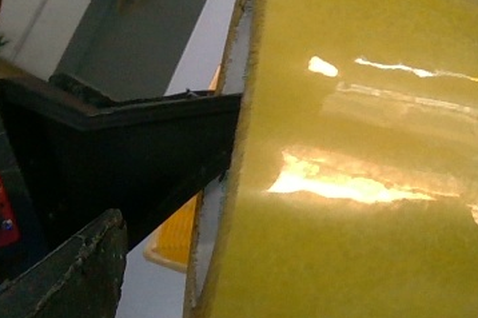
distance gripper fingertips→the tape at (351, 231)? In mm, please. Roughly is fine.
Straight-line range from the fingertips to the tape at (351, 231): 17mm.

